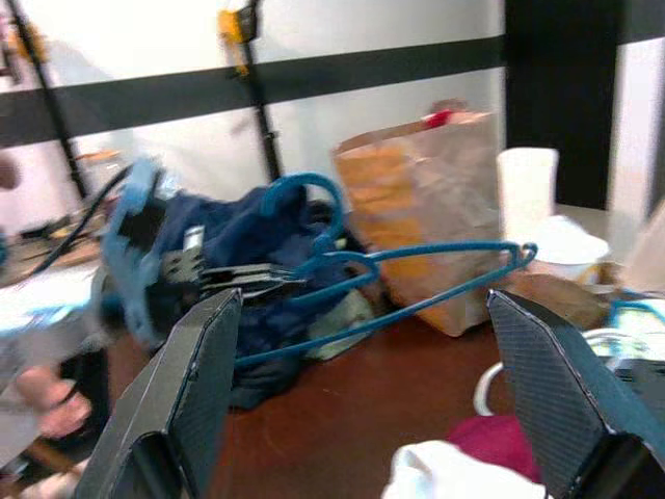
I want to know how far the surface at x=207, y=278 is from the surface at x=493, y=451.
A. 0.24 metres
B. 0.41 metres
A
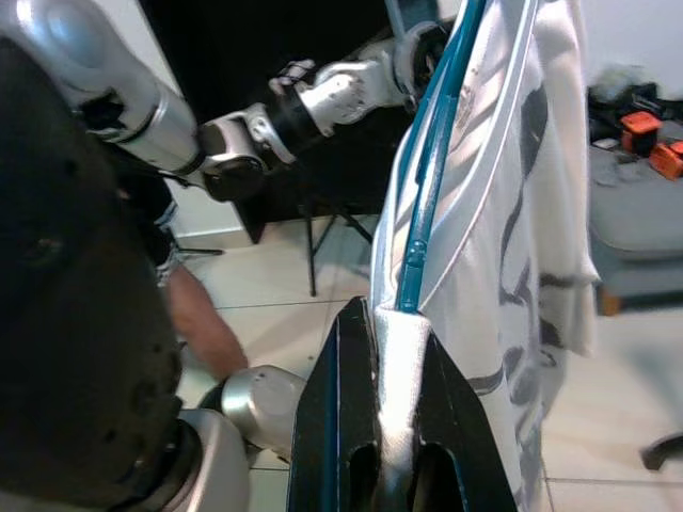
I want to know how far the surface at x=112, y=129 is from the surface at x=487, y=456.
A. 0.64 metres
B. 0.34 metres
B
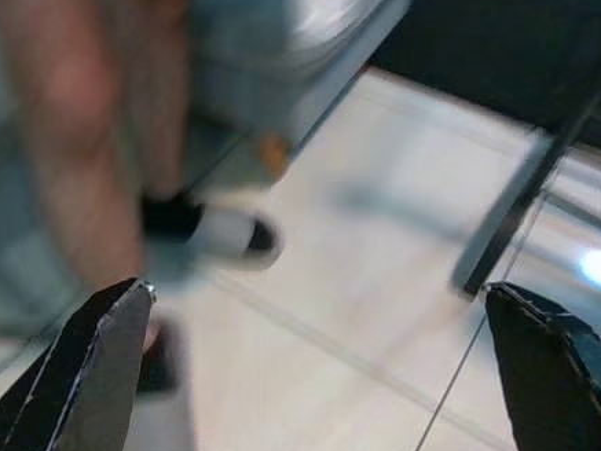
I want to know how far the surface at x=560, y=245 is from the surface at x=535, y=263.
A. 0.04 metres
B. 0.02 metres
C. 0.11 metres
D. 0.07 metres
D
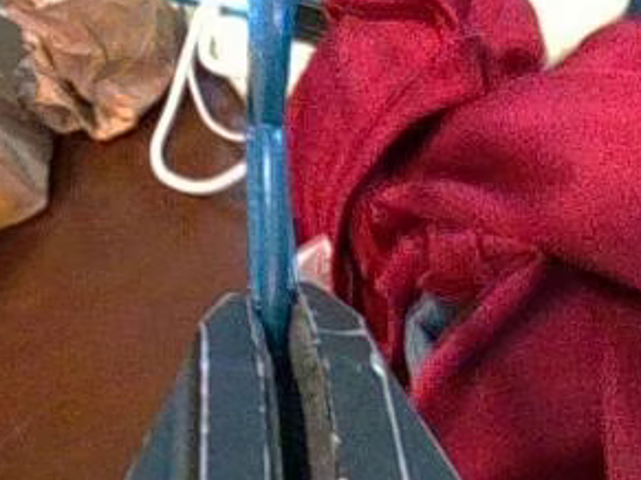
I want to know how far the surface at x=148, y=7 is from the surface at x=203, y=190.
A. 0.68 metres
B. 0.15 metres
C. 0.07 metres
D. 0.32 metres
B
